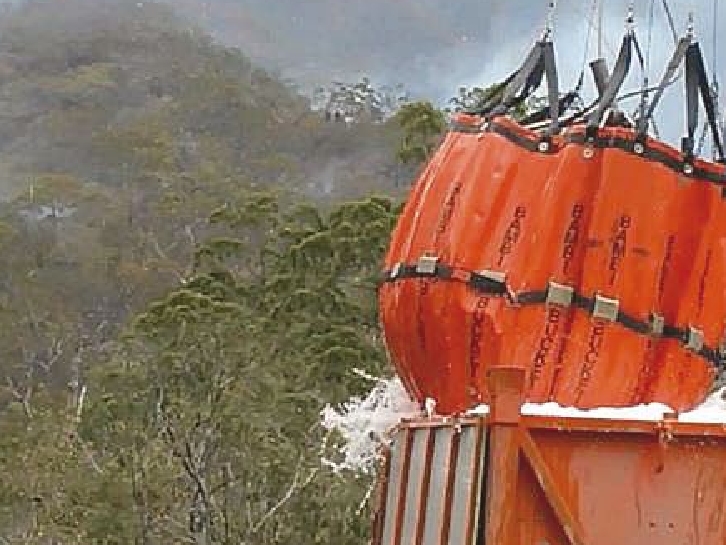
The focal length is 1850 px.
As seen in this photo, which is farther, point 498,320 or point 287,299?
point 287,299

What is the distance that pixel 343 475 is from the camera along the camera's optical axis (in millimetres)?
8585

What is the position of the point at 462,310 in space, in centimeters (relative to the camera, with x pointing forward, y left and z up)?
(596, -32, -12)

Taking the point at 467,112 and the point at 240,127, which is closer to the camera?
the point at 467,112

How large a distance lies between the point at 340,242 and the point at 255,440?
9.21m

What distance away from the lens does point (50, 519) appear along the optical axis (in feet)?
31.4

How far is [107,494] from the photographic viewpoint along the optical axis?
8934 millimetres

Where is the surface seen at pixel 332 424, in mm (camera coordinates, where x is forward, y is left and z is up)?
(7513, 121, -609)

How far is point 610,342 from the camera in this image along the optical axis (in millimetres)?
5994

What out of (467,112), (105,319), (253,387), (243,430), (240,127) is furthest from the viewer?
(240,127)

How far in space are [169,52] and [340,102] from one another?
61.6 feet

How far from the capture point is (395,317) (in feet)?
20.8

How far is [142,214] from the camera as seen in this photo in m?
41.2

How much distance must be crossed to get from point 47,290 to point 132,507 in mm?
26868

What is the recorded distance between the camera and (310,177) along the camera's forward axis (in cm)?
4460

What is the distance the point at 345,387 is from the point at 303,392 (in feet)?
6.53

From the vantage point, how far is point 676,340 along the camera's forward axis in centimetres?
614

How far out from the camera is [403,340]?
20.8 feet

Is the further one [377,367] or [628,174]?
[377,367]

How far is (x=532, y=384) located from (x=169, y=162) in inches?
1527

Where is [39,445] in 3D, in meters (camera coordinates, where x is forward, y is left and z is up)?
(12.67, 2.15, -1.15)

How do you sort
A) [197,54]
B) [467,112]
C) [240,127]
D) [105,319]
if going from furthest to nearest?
[197,54], [240,127], [105,319], [467,112]

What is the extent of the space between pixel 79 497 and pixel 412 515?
12.1 feet
